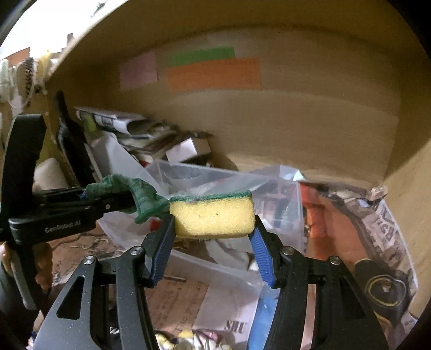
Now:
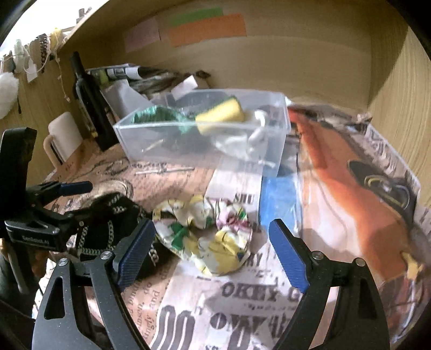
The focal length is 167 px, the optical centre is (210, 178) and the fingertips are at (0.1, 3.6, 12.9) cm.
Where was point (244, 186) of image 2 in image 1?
[238, 312]
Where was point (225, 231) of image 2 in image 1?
out of view
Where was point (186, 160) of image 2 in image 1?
[177, 264]
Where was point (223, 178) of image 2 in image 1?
[217, 299]
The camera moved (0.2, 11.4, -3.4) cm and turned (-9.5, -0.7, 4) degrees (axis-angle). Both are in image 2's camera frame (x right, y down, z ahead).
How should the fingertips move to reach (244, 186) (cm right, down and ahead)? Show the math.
In image 1: (238, 312)
Lens distortion: too large to triangulate
Estimated depth ≈ 19.9 cm
Right of the camera = (x − centre x) × depth ÷ focal length = (244 − 210) × 19.9 ÷ 167 = 4.1 cm
Down from the camera = (y − centre y) × depth ÷ focal length = (186 − 178) × 19.9 ÷ 167 = 1.0 cm
From the fingertips = (right, down, depth) − fingertips = (4.1, 1.0, 19.9) − (0.1, 3.6, 12.9) = (4.0, -2.6, 7.0) cm
Would closing now pinch that exact spot? no
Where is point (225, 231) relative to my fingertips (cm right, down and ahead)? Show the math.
In image 1: out of view, so can't triangulate
Estimated depth ≈ 13.5 cm
Right of the camera ≈ 1.2 cm
Down from the camera ≈ 4.5 cm
From the fingertips = (right, down, depth) − fingertips = (1.2, 4.5, 13.5) − (0.1, 3.6, 12.9) = (1.1, 0.9, 0.6) cm
Would closing now pinch that exact spot? yes
